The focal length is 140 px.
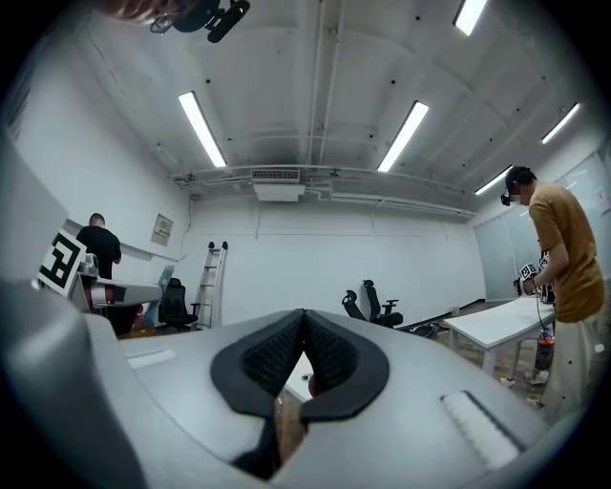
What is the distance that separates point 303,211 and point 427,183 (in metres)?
1.843

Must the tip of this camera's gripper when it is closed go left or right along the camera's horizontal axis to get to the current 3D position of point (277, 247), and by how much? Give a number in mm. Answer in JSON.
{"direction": "left", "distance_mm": 364}

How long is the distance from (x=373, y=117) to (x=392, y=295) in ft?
6.115

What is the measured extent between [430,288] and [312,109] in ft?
7.691

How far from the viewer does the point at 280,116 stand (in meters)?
0.996

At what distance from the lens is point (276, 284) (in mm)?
1411

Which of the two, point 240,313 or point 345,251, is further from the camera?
point 345,251

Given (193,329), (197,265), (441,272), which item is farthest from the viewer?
(441,272)

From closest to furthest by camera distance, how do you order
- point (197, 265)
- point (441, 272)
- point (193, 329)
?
1. point (193, 329)
2. point (197, 265)
3. point (441, 272)

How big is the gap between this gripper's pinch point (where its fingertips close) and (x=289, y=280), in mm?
1393

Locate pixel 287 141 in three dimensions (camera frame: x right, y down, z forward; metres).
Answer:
(-0.238, -1.015, 1.270)

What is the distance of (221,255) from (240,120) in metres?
1.352

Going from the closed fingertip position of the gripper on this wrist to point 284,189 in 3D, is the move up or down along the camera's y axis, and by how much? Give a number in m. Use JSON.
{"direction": "up", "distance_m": 0.623}

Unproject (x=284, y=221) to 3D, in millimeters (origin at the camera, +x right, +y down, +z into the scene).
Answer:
(-321, -251, 1658)

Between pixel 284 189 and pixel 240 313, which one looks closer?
pixel 240 313

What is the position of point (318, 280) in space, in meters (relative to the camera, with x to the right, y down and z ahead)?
(0.073, 0.396, 1.472)

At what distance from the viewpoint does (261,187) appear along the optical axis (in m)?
1.441

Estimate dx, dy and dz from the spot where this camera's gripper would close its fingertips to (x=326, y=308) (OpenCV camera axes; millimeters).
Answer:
(155, 623, 1272)

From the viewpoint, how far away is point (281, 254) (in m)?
1.522

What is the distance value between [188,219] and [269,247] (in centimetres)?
123.9

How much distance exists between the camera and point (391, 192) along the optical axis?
1584 millimetres

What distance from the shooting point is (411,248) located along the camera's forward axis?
1685 millimetres

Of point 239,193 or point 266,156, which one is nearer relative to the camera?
point 266,156

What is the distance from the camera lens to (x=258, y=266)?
1.448 m

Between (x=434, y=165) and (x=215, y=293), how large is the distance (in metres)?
3.065

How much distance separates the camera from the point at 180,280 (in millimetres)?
1257

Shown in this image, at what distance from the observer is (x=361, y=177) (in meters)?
1.656
